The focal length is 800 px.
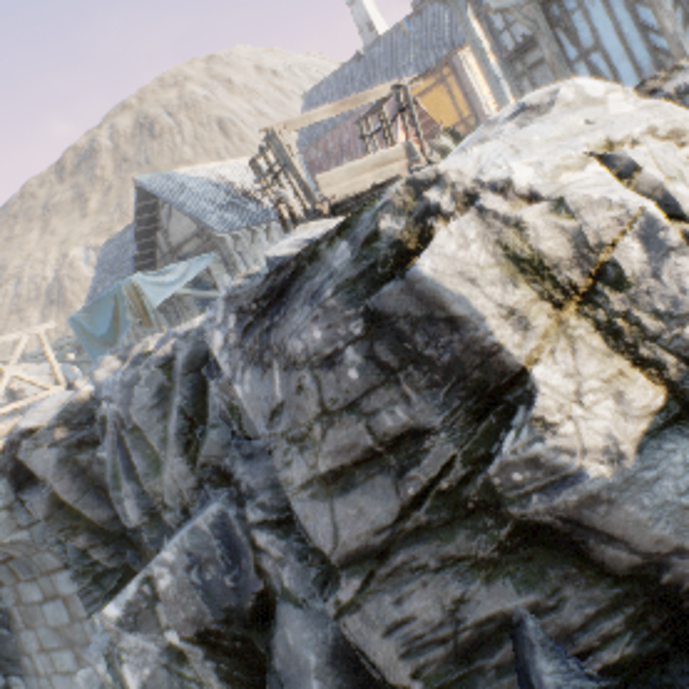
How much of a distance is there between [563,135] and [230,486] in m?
4.72

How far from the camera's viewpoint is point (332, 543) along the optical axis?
6.87 m

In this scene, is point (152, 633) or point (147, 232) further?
point (147, 232)

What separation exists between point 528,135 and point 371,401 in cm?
258

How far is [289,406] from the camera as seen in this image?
707 centimetres

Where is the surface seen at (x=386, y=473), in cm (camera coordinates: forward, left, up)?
(665, -37, -103)

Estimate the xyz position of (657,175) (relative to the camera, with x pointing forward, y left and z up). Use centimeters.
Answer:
(607, -250, 136)

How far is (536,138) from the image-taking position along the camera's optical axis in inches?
254

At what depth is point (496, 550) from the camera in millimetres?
6459

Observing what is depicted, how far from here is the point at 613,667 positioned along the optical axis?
6.33 m

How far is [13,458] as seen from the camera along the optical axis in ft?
36.7

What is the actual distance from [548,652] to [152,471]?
469 centimetres

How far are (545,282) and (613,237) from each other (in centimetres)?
61

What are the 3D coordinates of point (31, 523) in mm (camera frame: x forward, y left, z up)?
(11518, 4243, -2377)

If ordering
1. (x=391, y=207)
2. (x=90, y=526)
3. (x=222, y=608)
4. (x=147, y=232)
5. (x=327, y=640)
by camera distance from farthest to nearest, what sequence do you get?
(x=147, y=232) → (x=90, y=526) → (x=222, y=608) → (x=327, y=640) → (x=391, y=207)

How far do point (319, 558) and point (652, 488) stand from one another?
307cm

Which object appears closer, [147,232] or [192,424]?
[192,424]

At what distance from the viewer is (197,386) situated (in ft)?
28.1

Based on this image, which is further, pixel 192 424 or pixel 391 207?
pixel 192 424

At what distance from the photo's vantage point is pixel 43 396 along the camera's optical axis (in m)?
11.8

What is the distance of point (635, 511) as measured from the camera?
19.1 ft

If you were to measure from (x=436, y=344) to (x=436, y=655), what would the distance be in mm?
2571

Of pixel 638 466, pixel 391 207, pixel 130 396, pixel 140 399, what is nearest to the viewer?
pixel 638 466
